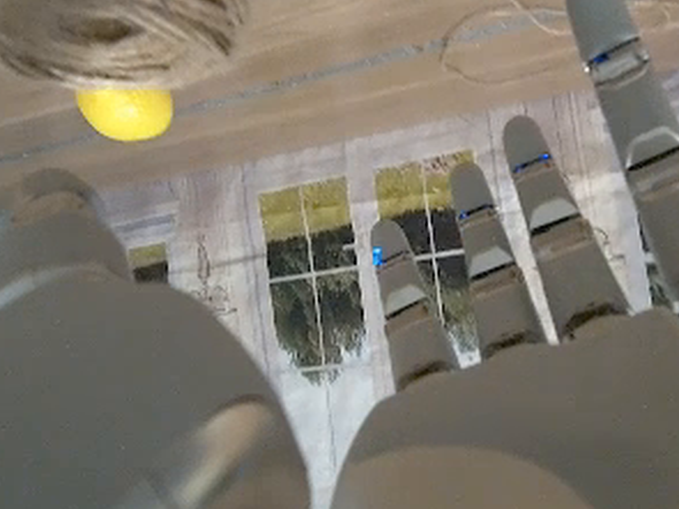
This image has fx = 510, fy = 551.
Say which is more distant from the camera: the surface at column 316, row 208 or the surface at column 482, row 65.
(a) the surface at column 482, row 65
(b) the surface at column 316, row 208
-> (b)
Answer this for the image: the surface at column 256, row 178 closer to the camera than the surface at column 77, row 160?
(a) Yes
(b) No
-> (b)
Estimate how far from the lens the surface at column 491, row 81 is.
(a) 1625 mm
(b) 2821 mm
(c) 936 mm
(d) 539 mm
-> (d)
In terms of distance to the camera, which is greater: the surface at column 330, row 358 or the surface at column 219, row 107?
(a) the surface at column 330, row 358
(b) the surface at column 219, row 107
-> (a)
Straight-line distance, the surface at column 256, row 178 to the surface at column 219, row 107?
(a) 445 mm
(b) 281 mm
(c) 703 mm
(d) 1111 mm
-> (b)
